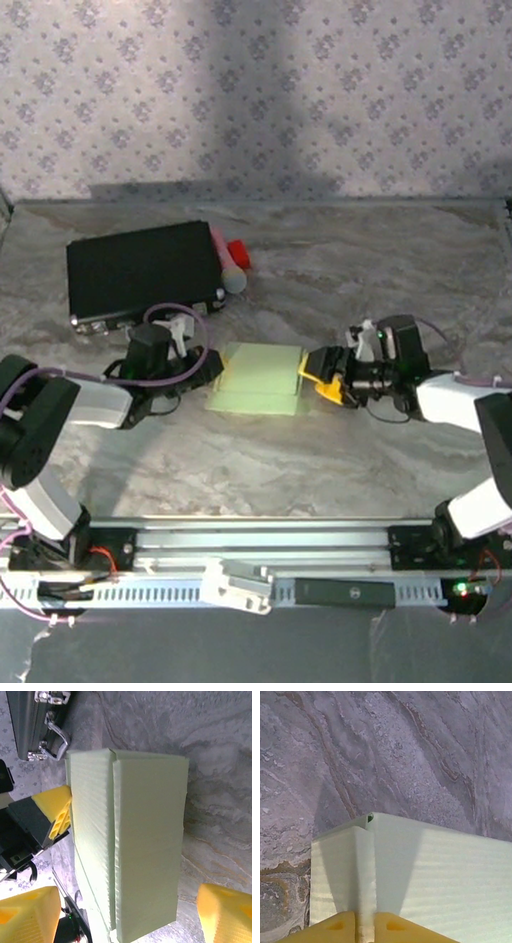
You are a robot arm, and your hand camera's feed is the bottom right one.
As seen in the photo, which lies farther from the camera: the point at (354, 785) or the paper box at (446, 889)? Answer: The point at (354, 785).
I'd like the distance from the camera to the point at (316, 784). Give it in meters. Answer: Approx. 0.133 meters.
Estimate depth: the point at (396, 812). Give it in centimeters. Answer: Approx. 18.1 centimeters.
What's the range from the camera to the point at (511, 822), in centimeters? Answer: Approx. 38.1 centimeters.
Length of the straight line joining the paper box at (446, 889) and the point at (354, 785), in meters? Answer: Approx. 0.074 meters.
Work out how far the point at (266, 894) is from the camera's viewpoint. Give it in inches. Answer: Approx. 4.0 inches.
